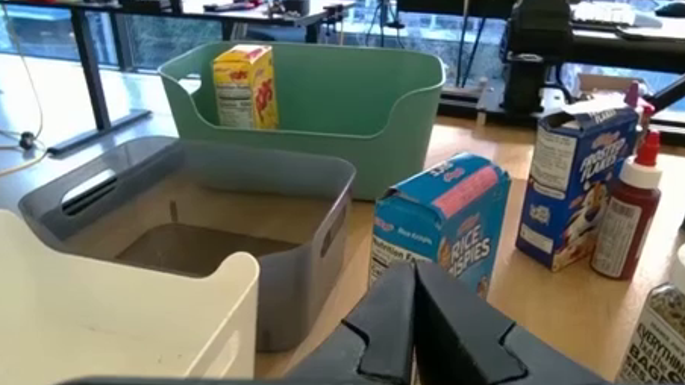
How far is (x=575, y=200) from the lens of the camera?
363mm

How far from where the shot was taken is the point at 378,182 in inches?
18.59

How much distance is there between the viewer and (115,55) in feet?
12.025

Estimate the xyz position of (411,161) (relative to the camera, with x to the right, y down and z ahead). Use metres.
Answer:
(0.067, -0.030, 0.471)

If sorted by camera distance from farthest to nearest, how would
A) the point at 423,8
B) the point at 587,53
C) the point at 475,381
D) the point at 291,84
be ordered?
the point at 423,8 → the point at 587,53 → the point at 291,84 → the point at 475,381

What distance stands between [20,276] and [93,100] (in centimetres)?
282.9

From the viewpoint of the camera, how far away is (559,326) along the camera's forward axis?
33.4 centimetres

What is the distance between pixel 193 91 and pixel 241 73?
0.253ft

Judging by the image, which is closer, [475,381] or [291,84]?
[475,381]

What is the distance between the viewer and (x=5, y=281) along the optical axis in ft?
1.024

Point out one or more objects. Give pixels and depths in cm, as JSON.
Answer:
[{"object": "teal bin", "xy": [328, 93], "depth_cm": 60.0}, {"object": "yellow box", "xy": [243, 87], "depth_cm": 49.4}]

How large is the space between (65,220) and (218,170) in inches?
5.12

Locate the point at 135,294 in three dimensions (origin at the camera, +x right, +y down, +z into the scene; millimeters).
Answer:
(-125, 62, 301)

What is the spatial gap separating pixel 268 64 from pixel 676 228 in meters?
0.444

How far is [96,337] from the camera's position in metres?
0.320

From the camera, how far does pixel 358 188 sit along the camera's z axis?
478mm

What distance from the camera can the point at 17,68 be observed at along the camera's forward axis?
12.166ft

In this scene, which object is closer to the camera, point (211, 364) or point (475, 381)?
point (475, 381)
